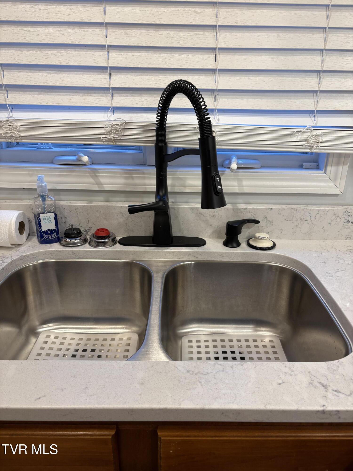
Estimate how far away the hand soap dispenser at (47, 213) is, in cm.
102.1
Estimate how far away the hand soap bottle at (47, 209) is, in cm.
102.1
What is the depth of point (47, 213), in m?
1.000
